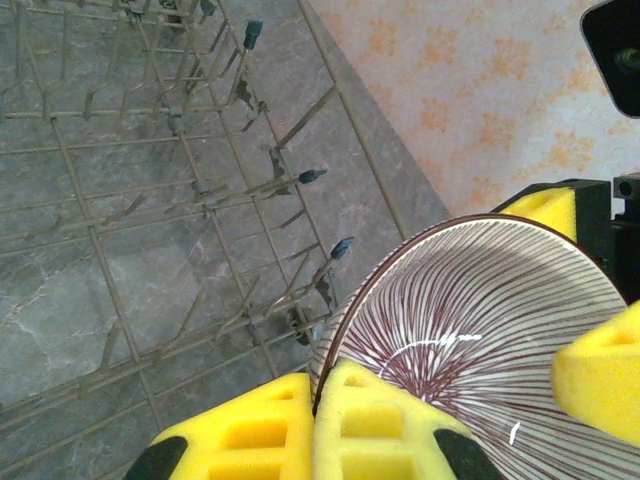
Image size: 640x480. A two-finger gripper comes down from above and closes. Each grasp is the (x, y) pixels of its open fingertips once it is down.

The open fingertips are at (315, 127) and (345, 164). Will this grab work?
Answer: No

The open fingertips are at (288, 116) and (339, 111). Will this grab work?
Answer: Yes

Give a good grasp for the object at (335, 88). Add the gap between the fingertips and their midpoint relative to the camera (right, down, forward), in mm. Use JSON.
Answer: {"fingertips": [[316, 146], [342, 143]], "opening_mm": 27, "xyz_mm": [11, -70, 286]}

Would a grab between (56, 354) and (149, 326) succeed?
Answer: No

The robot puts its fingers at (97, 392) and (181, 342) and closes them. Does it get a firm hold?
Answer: No

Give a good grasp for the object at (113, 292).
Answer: [[51, 245], [113, 235]]

